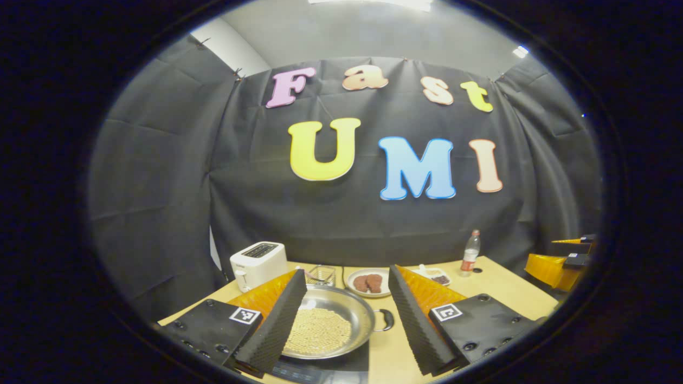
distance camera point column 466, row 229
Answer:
62.6 cm
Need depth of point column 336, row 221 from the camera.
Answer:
68.6 cm
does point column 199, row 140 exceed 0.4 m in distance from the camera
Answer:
yes
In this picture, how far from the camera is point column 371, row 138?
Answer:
66.3 cm
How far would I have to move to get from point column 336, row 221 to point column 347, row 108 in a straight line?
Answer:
54.5 cm
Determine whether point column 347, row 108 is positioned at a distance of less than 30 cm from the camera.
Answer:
no
